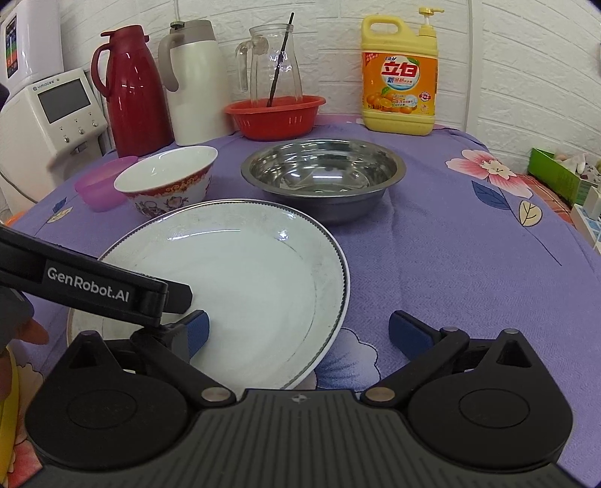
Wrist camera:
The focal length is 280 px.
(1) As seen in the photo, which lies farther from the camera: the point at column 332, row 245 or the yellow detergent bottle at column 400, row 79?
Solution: The more distant is the yellow detergent bottle at column 400, row 79.
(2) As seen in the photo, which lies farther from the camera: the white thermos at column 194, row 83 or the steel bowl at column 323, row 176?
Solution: The more distant is the white thermos.
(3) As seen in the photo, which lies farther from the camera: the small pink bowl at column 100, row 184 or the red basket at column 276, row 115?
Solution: The more distant is the red basket.
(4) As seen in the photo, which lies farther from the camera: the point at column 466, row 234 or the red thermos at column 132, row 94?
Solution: The more distant is the red thermos at column 132, row 94.
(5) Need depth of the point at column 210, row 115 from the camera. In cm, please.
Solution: Depth: 47.1 centimetres.
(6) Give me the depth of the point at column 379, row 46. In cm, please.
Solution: It's 38.8 centimetres away.
